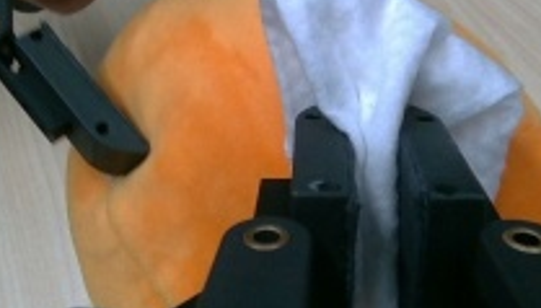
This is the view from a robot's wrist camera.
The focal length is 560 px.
Does the white wipe at pixel (368,71) appear closer to the camera than the point at (47,236) in this picture?
Answer:
Yep
Which of the point at (487,242) and the point at (247,6) is at the greater distance from the camera?
Answer:
point at (247,6)
Work out how far the point at (234,84) is from the camera's viewpoint. Answer in cm. Digits only.
Answer:
11.3
What is the depth value of the point at (462,86) (cm)? Digits only.
Answer:
10.7
Looking at this photo, what's the depth of the point at (169,234) (cm)? Digits only.
Answer:
11.1
Camera-to-point at (130,138) range (cm)? Digits only.
Answer:
12.6
